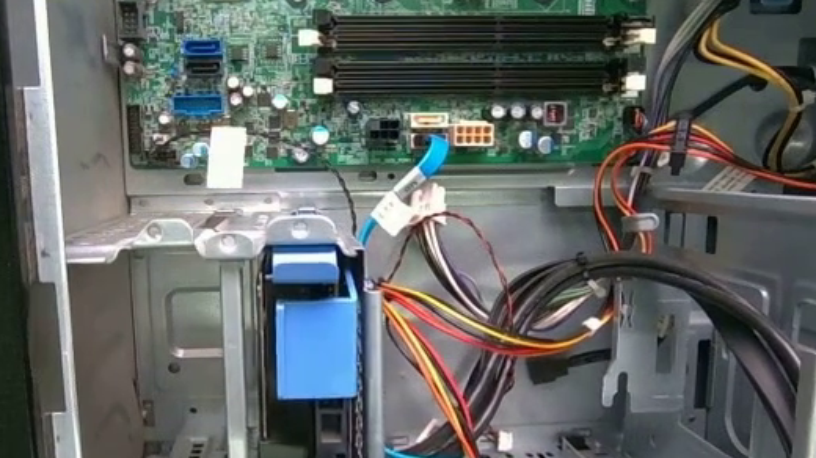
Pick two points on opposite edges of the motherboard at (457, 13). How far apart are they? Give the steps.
True size ≈ 24.2 cm
Opposite edges: (118, 17), (644, 11)
Size in pixels = sqrt((644 - 118)^2 + (17 - 11)^2) = 526 px
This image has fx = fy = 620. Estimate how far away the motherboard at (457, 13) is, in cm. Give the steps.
Depth = focal length * true size / size in pixels = 620 * 24.2 / 526 = 28.5 cm
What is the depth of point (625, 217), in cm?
28.8
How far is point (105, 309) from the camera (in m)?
0.264
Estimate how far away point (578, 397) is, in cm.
33.2
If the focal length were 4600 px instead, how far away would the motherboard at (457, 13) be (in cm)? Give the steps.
Depth = focal length * true size / size in pixels = 4600 * 24.2 / 526 = 211.6 cm
